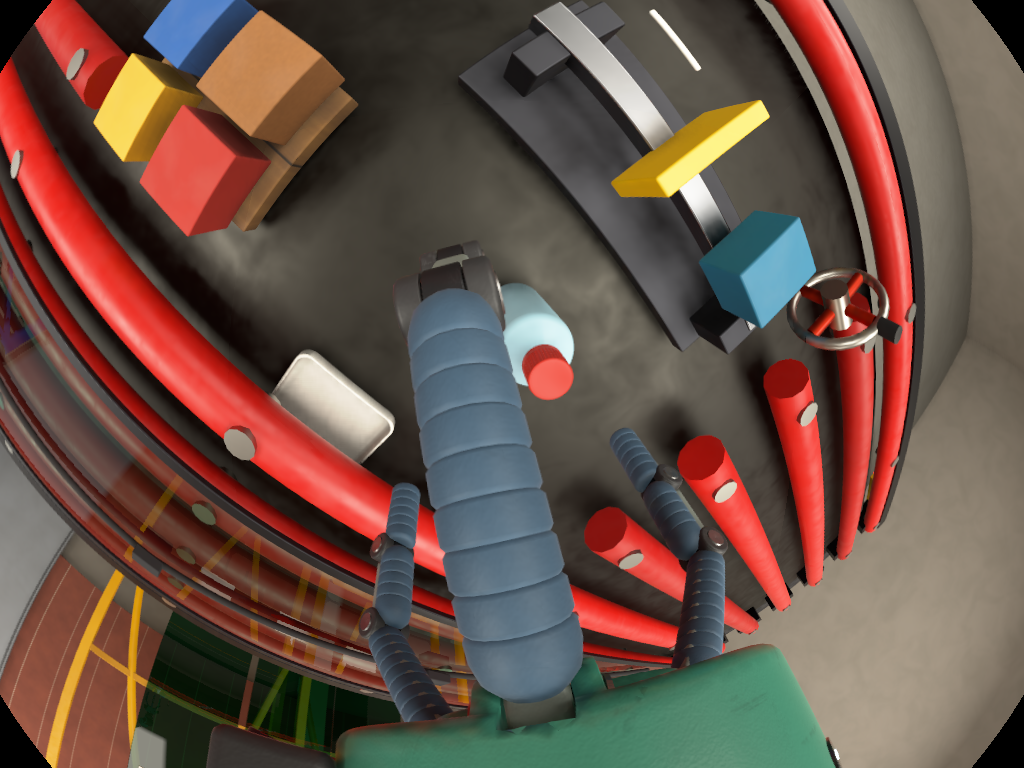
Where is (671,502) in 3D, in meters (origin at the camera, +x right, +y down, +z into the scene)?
(0.069, 0.051, 0.140)

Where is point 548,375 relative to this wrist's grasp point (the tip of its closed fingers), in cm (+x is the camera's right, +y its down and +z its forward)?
(2.8, -2.0, 3.6)

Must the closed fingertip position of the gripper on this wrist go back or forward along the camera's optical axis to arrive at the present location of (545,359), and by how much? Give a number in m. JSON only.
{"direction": "forward", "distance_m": 0.032}

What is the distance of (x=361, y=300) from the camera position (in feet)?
1.05

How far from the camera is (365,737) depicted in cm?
3.1

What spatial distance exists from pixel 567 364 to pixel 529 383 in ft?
0.08

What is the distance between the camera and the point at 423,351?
2.01 inches

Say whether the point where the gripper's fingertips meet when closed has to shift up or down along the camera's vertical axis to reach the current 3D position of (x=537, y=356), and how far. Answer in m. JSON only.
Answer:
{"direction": "up", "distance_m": 0.031}

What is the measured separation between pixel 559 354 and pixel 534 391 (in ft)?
0.09

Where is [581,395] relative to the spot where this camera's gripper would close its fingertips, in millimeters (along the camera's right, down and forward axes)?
(85, -2, 227)

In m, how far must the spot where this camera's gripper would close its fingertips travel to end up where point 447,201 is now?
0.22

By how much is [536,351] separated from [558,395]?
30 mm

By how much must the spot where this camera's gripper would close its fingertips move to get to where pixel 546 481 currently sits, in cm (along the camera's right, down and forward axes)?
(5.1, 11.2, 28.1)

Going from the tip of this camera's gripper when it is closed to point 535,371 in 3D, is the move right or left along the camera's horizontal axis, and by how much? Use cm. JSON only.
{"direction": "right", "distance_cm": 2.0}

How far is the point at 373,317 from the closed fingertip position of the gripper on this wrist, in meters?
0.21

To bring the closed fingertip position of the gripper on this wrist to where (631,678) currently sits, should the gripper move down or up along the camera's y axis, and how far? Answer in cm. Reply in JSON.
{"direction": "down", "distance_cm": 3.7}

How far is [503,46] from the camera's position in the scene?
0.656 feet

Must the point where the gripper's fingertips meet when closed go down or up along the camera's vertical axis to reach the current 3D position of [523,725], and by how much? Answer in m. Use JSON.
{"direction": "down", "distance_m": 0.028}

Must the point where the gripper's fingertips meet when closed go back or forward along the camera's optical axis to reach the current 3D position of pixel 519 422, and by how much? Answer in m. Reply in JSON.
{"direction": "back", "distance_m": 0.127}

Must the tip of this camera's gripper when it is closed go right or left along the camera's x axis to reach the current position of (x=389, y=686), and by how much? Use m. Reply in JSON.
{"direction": "left", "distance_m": 0.035}
